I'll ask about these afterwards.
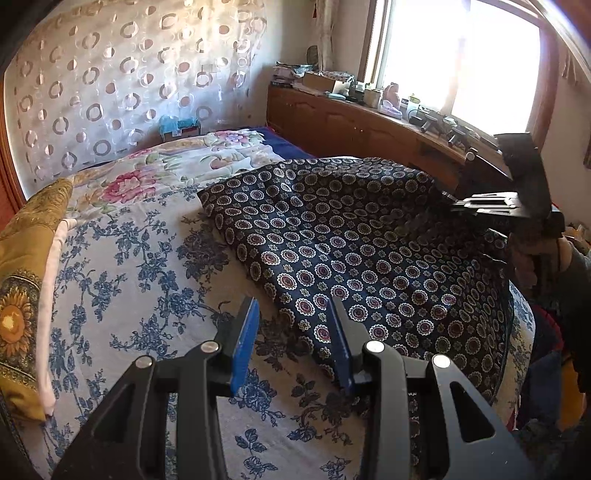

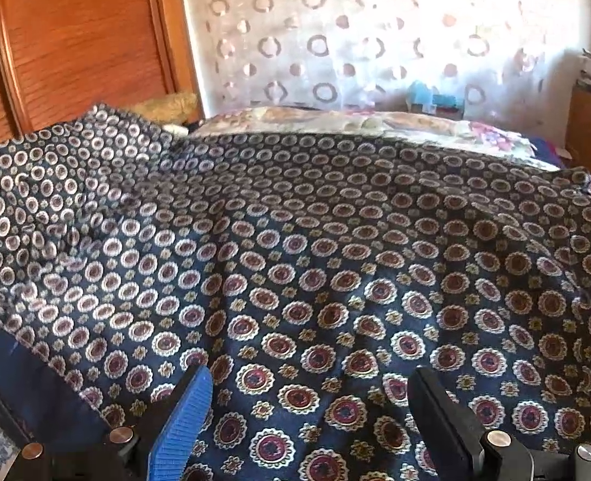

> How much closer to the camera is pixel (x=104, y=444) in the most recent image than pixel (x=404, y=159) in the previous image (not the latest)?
1.08 m
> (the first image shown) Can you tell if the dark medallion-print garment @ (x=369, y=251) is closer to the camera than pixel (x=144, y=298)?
nope
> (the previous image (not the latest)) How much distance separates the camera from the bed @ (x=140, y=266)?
0.19 m
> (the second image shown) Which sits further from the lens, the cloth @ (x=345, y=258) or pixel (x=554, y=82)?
pixel (x=554, y=82)
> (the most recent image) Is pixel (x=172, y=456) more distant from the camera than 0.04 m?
yep
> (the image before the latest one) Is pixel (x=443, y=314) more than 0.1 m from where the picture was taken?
yep
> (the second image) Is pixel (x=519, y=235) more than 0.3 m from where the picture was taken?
nope
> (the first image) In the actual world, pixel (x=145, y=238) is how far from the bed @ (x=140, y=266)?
0.04 m
